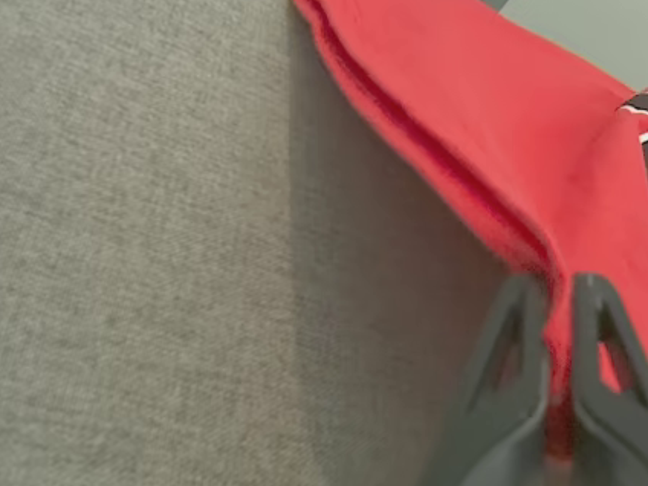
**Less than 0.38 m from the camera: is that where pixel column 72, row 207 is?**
Yes.

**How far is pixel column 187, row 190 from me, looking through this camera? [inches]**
6.8 in.

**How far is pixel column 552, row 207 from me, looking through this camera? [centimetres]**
22.2 cm.

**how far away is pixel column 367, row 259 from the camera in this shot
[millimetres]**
184 mm.

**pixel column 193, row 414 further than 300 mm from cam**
No.

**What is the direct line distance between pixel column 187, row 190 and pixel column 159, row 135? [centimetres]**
1.6 cm.

